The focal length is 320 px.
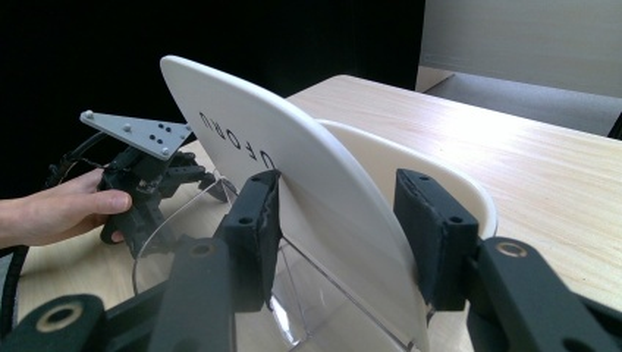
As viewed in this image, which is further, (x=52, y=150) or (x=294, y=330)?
(x=52, y=150)

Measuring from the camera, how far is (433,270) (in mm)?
77

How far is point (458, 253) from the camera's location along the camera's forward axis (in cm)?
7.3

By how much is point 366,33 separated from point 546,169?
0.95 m

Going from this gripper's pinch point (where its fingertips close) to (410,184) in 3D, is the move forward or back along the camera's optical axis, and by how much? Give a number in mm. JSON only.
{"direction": "back", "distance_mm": 19}

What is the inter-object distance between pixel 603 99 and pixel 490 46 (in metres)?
0.52

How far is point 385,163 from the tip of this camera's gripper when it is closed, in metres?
0.10

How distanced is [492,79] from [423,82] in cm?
34.9

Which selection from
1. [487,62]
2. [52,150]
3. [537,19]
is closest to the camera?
[52,150]

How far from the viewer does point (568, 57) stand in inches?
53.51

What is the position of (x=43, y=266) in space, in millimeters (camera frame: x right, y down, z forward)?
(-305, 104, 362)

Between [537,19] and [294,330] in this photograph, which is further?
[537,19]

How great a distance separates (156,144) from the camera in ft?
0.92

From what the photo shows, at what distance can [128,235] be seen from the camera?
0.943 feet

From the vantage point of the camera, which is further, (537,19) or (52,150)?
(537,19)

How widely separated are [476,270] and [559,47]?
69.03 inches

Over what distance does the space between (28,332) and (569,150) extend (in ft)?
1.59

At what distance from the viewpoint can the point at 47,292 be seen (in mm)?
328

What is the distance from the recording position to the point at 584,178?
0.34 m

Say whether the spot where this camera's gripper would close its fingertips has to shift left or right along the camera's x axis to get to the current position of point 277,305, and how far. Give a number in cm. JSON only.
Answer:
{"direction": "left", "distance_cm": 3.7}

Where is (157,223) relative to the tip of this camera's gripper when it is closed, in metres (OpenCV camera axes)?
(-0.151, 0.038, 0.183)

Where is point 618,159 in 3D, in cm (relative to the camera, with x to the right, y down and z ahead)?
(34.3, -1.8, 35.3)

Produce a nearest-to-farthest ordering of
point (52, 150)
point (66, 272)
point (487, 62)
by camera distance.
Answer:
point (66, 272)
point (52, 150)
point (487, 62)

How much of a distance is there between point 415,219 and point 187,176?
1.057 feet

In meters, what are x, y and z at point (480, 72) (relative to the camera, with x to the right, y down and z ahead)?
(0.890, -0.540, 1.661)

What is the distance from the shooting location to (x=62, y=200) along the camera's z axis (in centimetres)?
28.0

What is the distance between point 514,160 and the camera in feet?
1.24
